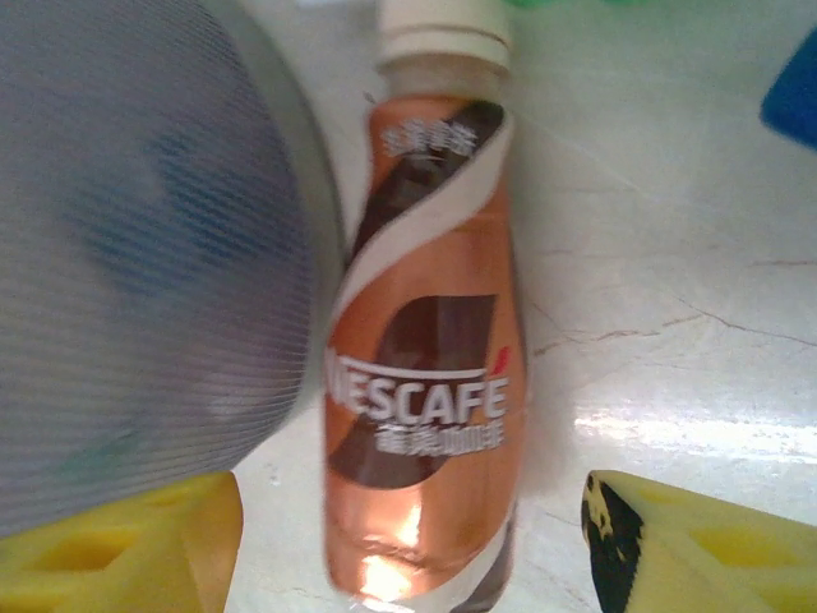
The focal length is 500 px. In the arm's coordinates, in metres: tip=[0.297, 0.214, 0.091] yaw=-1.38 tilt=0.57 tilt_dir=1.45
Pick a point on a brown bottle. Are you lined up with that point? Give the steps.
Brown bottle: pixel (428, 359)
Going straight down, the gripper lands at: (472, 430)
Offset right in the image ≈ -0.010 m
Offset up in the image ≈ 0.016 m
Image right, in the arm's axes = (cos(yaw), sin(yaw)) = (cos(-1.38), sin(-1.38)) = (0.190, -0.982)
Image up, in the arm's axes = (-sin(yaw), cos(yaw)) = (0.982, 0.190)
Move = offset right × image right + offset up × image up = -0.010 × (0.190, -0.982) + 0.016 × (0.982, 0.190) = (0.014, 0.013) m
New position = tip + move = (0.297, 0.214) + (0.014, 0.013) = (0.311, 0.227) m
Distance to move = √(0.014² + 0.013²) = 0.019 m
Lined up (within 0.02 m)? 0.019 < 0.02, so yes
